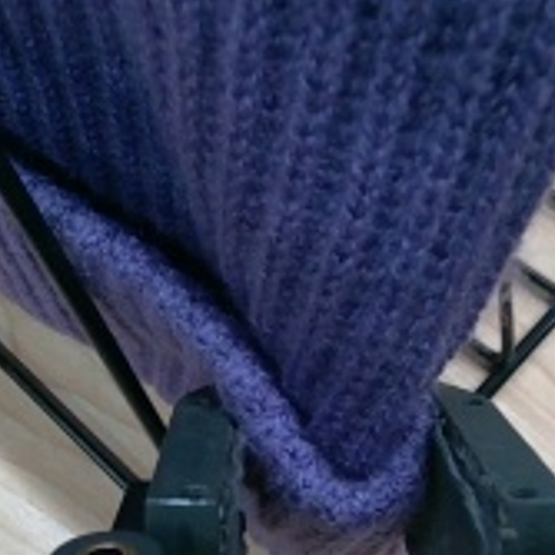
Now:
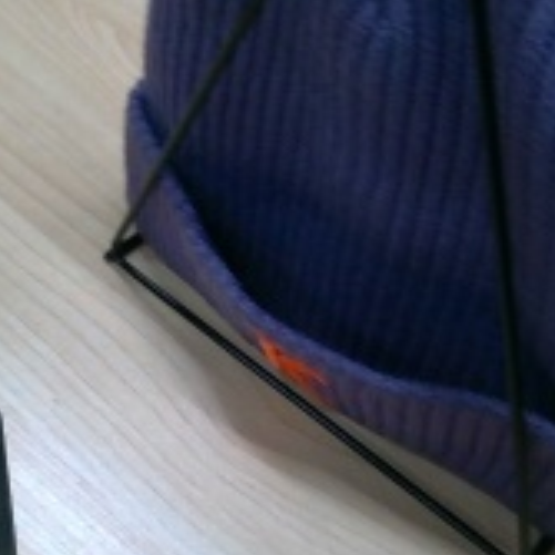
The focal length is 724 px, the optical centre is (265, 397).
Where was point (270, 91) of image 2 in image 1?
out of view
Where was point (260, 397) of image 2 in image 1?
out of view
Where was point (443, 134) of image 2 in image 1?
out of view
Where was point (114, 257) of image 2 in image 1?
out of view
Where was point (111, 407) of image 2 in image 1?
out of view
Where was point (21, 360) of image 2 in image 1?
out of view
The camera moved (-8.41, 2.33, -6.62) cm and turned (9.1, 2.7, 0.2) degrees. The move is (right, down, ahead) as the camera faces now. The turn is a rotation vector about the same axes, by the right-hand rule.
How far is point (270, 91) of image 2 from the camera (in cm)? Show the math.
Match in image 1: out of view, so can't triangulate
Estimated depth ≈ 19.5 cm
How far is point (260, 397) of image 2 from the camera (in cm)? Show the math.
Match in image 1: out of view, so can't triangulate
Estimated depth ≈ 25.3 cm
